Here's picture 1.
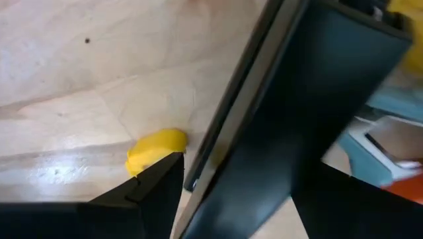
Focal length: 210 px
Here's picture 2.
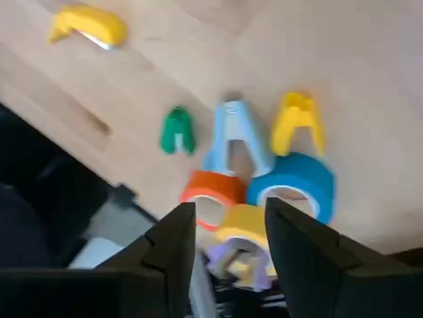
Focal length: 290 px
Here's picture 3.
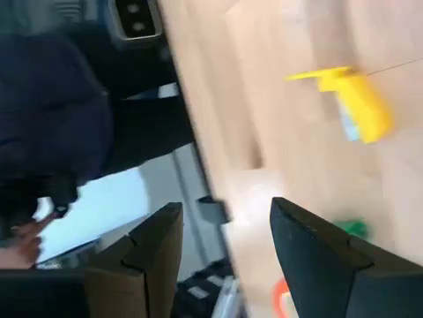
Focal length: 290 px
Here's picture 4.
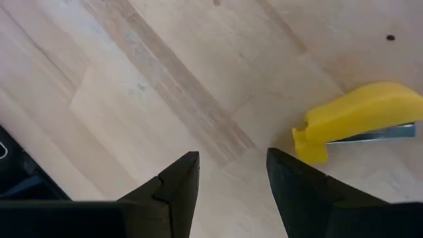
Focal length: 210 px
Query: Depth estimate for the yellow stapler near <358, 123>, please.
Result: 0.077 m
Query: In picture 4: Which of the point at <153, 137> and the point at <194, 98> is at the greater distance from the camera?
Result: the point at <153, 137>
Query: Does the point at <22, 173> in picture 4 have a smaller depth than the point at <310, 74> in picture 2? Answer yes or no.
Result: no
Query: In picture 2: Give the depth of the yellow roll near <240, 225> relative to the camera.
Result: 0.214 m
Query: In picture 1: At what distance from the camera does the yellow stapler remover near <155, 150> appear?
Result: 0.130 m
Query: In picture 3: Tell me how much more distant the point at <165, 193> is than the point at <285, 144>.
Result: 2.404 m
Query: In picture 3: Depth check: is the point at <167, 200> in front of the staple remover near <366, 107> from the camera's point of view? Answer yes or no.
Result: no
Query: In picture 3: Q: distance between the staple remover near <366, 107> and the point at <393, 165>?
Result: 0.039 m
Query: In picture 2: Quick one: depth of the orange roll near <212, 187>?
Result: 0.237 m
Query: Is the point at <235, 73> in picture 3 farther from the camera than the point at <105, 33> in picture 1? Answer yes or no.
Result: yes
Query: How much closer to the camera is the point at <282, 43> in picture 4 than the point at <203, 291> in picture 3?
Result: 0.417 m
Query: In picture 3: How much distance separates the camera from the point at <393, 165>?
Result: 0.166 m
